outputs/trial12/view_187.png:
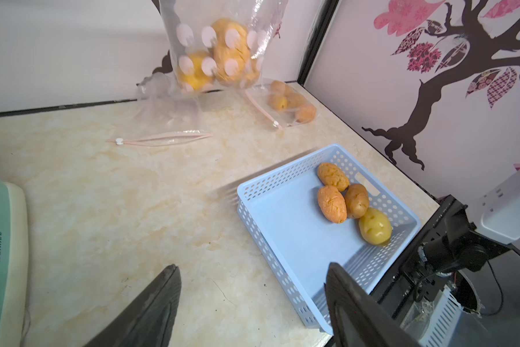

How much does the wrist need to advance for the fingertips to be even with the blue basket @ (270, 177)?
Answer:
30.8 centimeters
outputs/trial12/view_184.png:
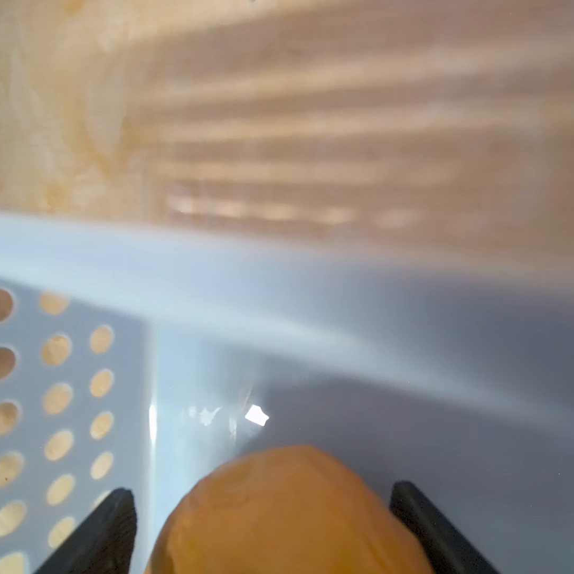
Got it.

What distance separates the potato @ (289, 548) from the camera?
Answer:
6.8 centimeters
